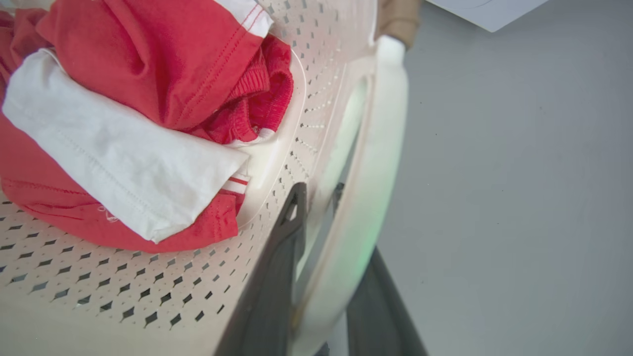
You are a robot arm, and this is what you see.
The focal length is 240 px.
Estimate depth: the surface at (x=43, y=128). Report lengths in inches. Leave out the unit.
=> 5.9
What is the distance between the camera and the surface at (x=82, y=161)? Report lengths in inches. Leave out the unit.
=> 6.1
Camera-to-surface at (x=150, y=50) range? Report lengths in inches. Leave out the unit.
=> 6.2
